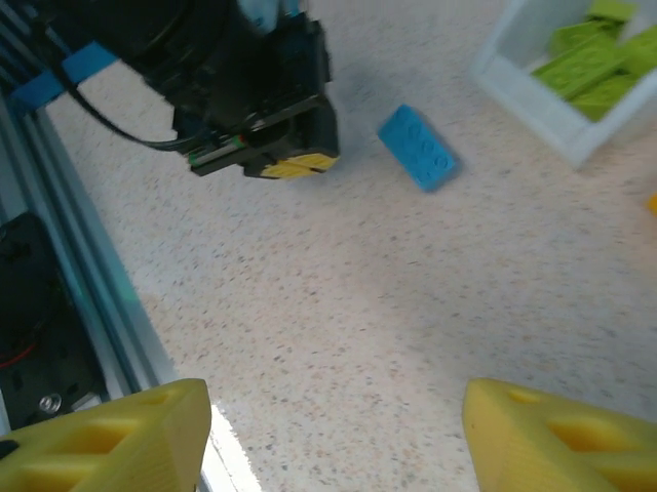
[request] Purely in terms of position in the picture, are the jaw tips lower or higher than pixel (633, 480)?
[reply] The jaw tips are higher in the picture.
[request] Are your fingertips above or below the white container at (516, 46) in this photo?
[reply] In the photo, the fingertips are below the white container at (516, 46).
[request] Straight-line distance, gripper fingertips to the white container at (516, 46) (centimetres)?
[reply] I estimate 33.4 centimeters.
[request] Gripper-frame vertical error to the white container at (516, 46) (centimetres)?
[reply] It's 7.8 centimeters up.
